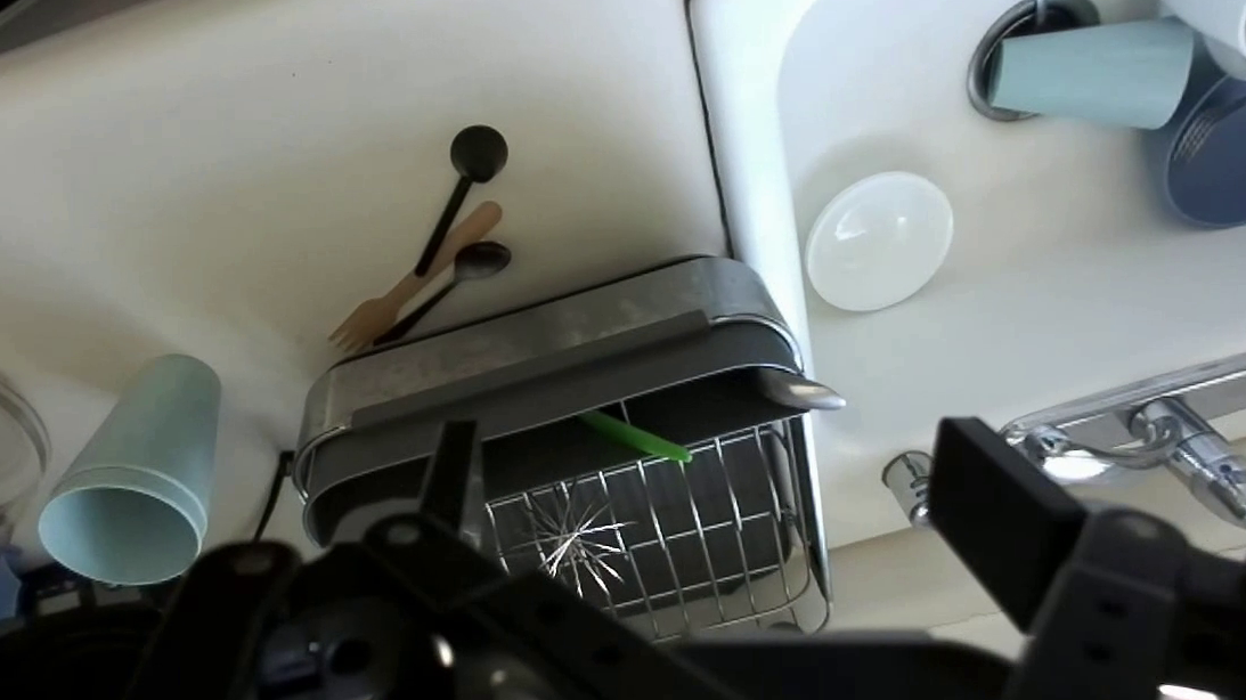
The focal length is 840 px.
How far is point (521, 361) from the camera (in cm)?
48.3
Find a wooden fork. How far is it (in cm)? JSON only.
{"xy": [420, 278], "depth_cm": 57.0}
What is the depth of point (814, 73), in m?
0.695
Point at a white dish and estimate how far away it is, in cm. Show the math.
Position in the image: (881, 238)
Edges: (822, 298), (935, 185)
Size in the image = sqrt((935 - 822)^2 + (298 - 185)^2) = 160 px
Actual size ≈ 13.9 cm
Distance from the camera = focal length * actual size / size in the image = 840 * 13.9 / 160 = 73.0 cm
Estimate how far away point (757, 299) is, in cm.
49.3
